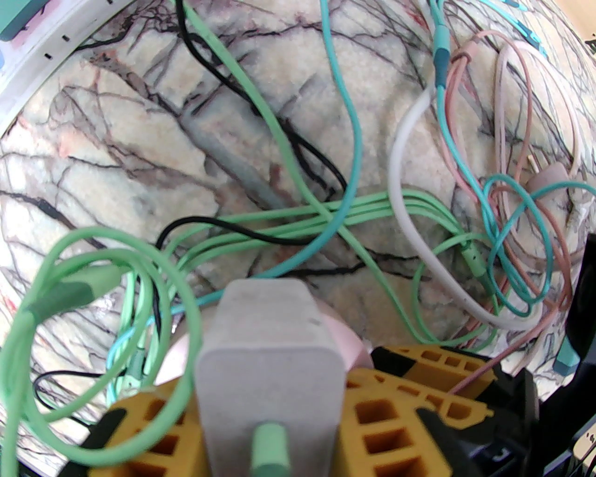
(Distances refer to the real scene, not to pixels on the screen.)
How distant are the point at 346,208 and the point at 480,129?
10.3 cm

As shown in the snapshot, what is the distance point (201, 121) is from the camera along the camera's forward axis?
13.2 cm

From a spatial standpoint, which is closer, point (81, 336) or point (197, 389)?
point (197, 389)

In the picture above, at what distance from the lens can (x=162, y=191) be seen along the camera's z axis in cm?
13.5

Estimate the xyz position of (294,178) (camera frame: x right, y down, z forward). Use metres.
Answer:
(0.010, -0.023, 0.139)

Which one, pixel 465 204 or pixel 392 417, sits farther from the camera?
pixel 465 204

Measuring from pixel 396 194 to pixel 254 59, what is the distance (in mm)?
91

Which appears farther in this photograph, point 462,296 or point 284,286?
point 462,296

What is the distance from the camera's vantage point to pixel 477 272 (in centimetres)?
14.3

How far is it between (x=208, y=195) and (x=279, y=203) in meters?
0.032

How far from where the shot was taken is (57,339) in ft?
0.453

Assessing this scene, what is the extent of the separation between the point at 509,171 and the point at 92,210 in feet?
0.788

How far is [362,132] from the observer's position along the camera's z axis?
139mm

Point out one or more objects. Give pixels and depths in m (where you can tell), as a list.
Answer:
- green cable [271,448]
- marble table [116,153]: 0.130 m
- white plug [267,334]: 0.062 m

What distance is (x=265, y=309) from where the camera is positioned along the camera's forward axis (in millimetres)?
80

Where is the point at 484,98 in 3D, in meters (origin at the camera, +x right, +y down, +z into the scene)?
(0.130, -0.080, 0.142)

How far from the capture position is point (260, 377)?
0.186ft

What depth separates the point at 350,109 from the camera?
135 millimetres
